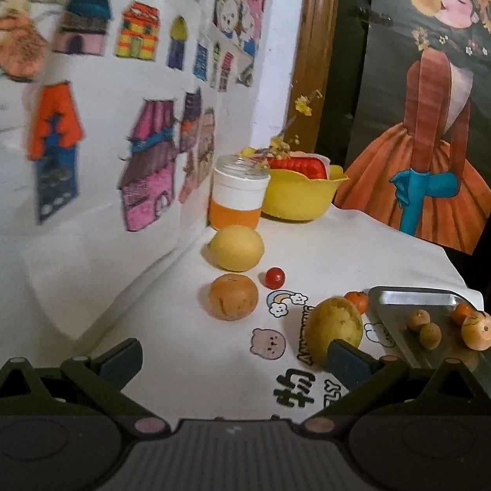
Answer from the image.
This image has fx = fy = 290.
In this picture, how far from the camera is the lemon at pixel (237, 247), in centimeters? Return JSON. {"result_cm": 32.6}
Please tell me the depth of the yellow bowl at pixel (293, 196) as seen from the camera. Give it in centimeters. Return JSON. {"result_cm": 46.2}
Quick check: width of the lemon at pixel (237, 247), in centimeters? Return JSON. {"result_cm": 6.0}
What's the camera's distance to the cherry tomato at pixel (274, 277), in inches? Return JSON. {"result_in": 12.9}
